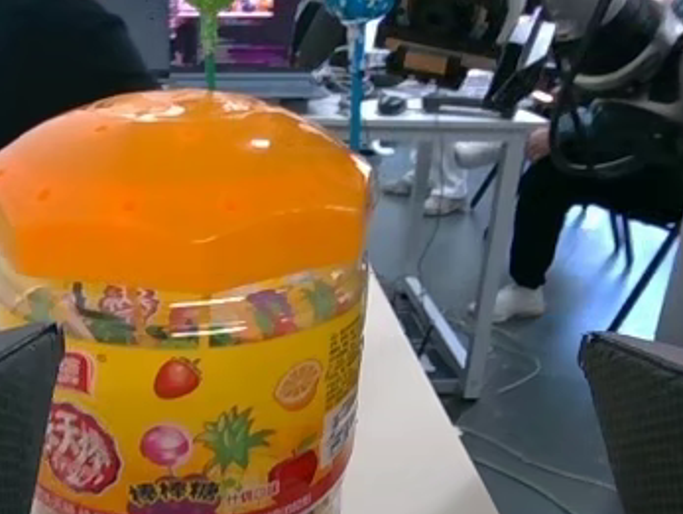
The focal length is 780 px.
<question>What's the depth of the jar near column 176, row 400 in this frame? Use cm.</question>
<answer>21.5 centimetres</answer>
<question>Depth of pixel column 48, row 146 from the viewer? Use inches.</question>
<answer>9.5 inches</answer>
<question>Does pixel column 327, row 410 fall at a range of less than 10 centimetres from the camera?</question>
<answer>no</answer>
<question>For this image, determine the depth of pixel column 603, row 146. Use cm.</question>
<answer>47.3 centimetres</answer>
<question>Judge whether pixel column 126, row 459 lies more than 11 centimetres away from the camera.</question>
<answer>yes</answer>
